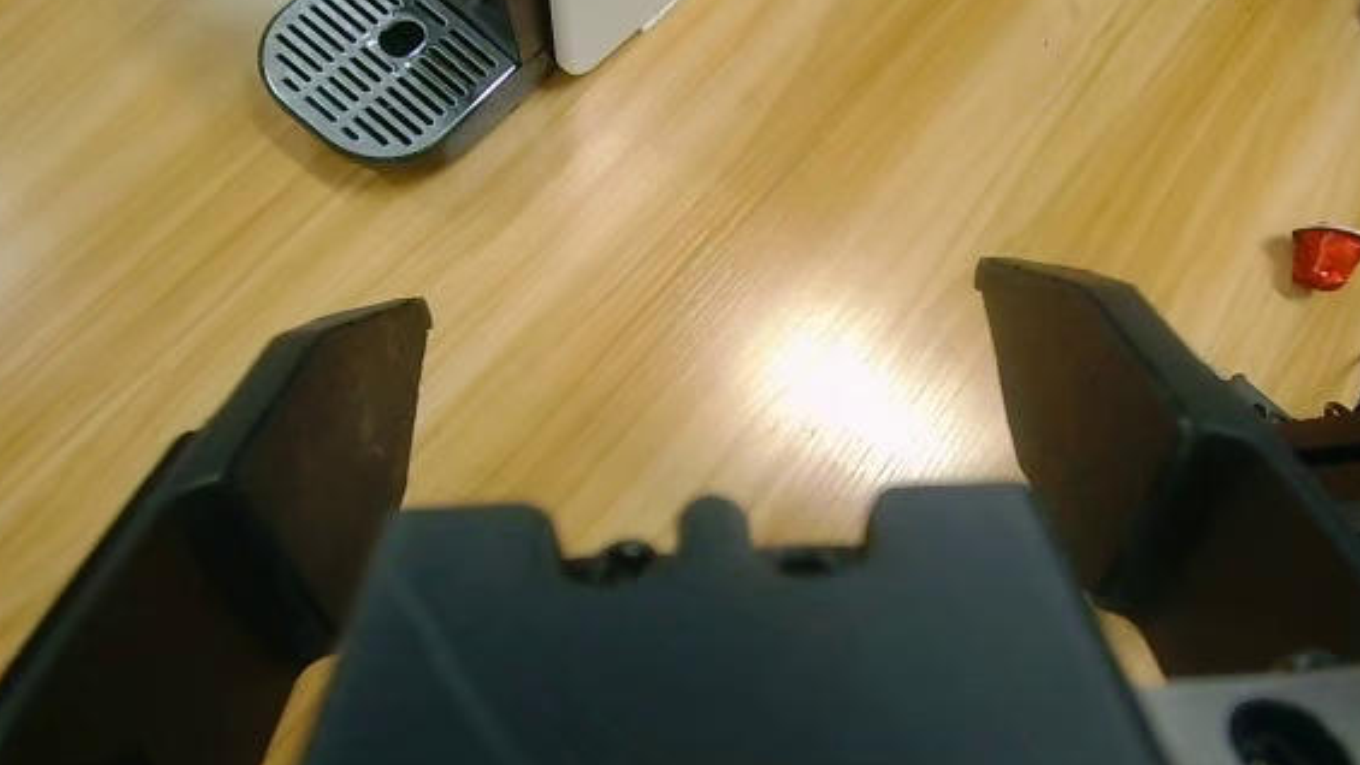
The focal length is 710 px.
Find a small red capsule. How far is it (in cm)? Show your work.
Location: (1334, 253)
Endpoints: (1334, 227), (1334, 289)
Apparent span = 289 − 227 = 62 px
Real span ≈ 3.0 cm
Depth = focal length × real span / apparent span = 710 × 3.0 / 62 = 34.4 cm
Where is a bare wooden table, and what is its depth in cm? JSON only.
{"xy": [870, 162], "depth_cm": 33.9}
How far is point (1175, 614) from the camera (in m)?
0.084
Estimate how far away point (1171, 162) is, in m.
0.363
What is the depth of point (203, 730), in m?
0.074
